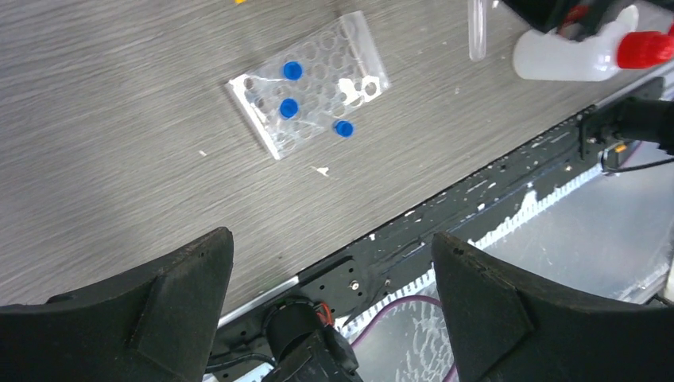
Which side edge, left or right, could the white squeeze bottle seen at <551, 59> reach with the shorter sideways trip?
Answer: right
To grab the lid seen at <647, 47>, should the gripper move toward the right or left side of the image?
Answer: right
